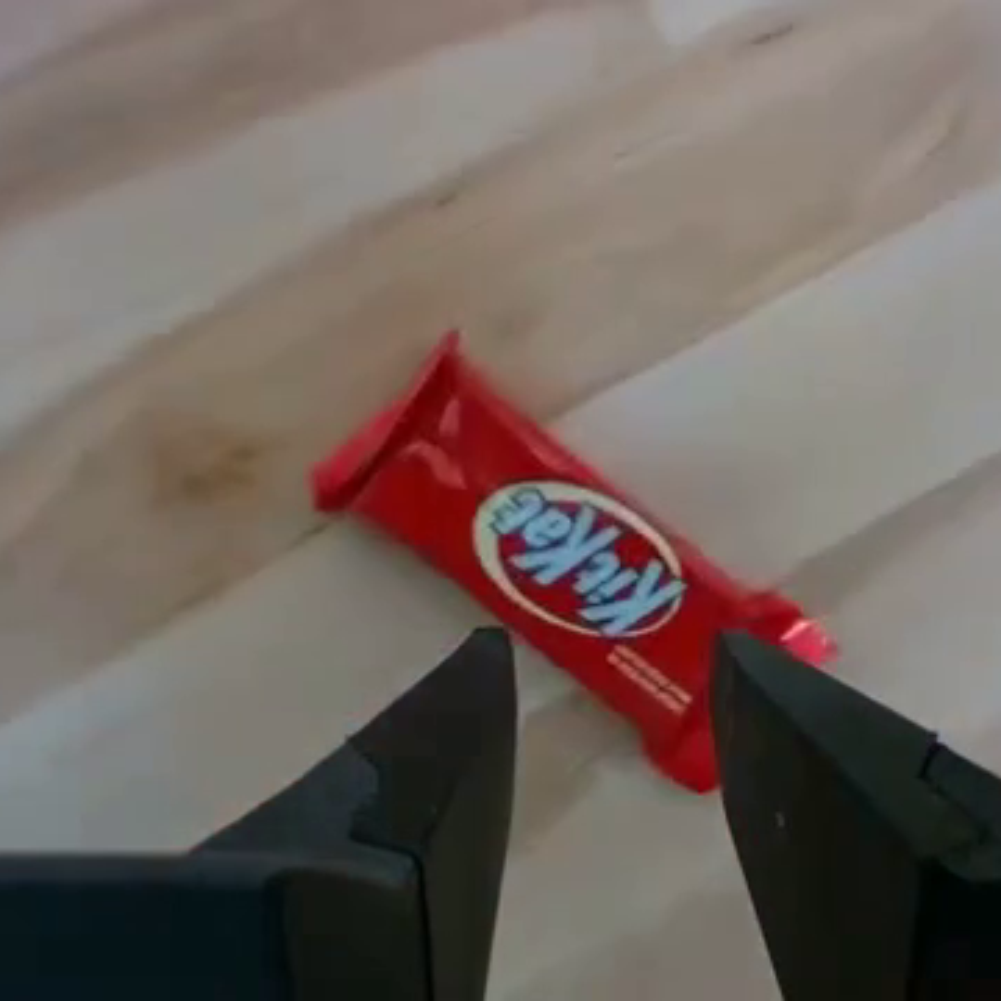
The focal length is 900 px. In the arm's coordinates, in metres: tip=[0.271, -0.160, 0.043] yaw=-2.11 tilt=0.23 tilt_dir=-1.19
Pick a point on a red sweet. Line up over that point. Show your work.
Red sweet: at (449, 471)
Going straight down, the gripper lands at: (564, 588)
Error right in the image ≈ -0.018 m
Error up in the image ≈ 0.019 m
Image right, in the arm's axes = (cos(yaw), sin(yaw)) = (cos(-2.11), sin(-2.11)) = (-0.513, -0.858)
Image up, in the arm's axes = (-sin(yaw), cos(yaw)) = (0.858, -0.513)
Move = error right × image right + error up × image up = -0.018 × (-0.513, -0.858) + 0.019 × (0.858, -0.513) = (0.026, 0.006) m
New position = tip + move = (0.271, -0.160) + (0.026, 0.006) = (0.297, -0.154) m
Length of the move = √(0.026² + 0.006²) = 0.027 m
Lined up already (within 0.02 m)? 0.027 ≥ 0.02, so no
